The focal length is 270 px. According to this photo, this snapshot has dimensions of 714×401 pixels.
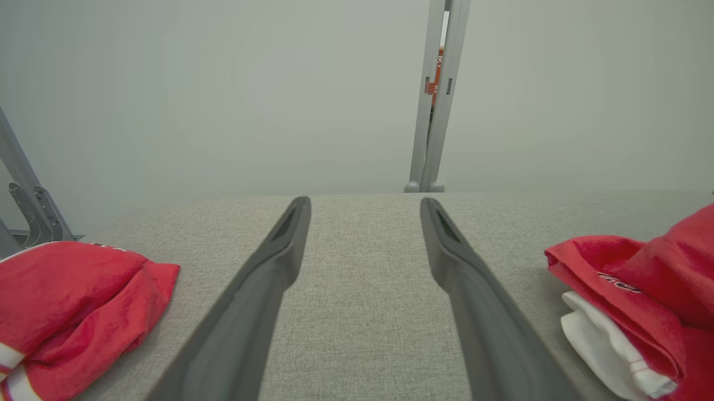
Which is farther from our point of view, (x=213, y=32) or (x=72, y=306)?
(x=213, y=32)

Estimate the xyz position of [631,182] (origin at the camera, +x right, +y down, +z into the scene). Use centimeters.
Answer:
(79.2, -2.6, 76.1)

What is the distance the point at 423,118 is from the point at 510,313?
63.0 cm

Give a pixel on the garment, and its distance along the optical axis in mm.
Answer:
(636,284), 171 mm

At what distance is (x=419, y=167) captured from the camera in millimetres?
707

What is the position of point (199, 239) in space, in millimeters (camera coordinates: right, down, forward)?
(-178, 55, 304)

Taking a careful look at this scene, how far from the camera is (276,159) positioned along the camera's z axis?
2.205 feet

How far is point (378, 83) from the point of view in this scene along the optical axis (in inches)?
23.59

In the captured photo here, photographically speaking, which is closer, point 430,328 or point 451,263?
point 451,263

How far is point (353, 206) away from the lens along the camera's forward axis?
379 millimetres

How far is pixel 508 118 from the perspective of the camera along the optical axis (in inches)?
25.74

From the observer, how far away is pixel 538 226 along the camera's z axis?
334 millimetres

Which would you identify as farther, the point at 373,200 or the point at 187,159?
the point at 187,159

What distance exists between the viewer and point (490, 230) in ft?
1.064

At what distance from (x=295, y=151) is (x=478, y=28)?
1.577ft

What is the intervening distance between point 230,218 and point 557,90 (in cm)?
74.1

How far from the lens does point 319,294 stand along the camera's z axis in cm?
23.6

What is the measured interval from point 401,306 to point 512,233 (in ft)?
0.583
